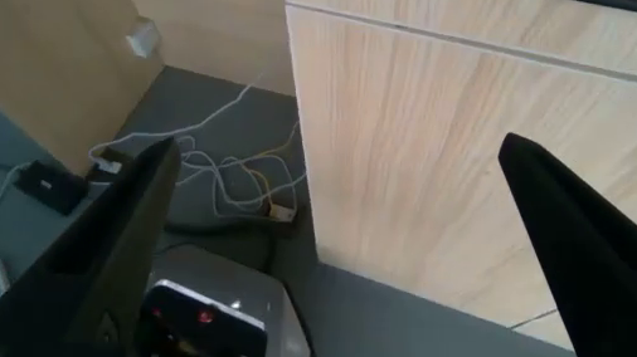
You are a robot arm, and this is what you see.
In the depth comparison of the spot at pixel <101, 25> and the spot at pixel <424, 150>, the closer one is the spot at pixel <424, 150>.
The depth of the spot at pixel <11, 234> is 1.21 metres.
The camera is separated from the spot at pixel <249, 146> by 1.21 metres.
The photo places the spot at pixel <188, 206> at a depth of 1.17 metres.
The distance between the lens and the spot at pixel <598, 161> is 0.41 metres.
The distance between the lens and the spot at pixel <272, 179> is 1.17 metres.
